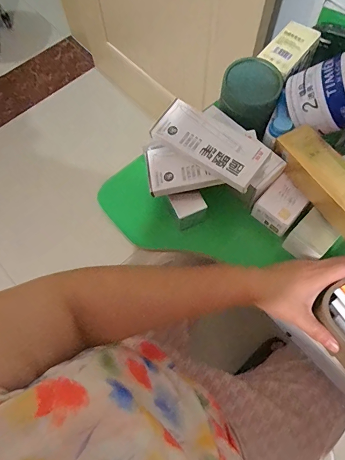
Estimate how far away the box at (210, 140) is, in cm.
47.6
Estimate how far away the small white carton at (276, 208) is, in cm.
50.2
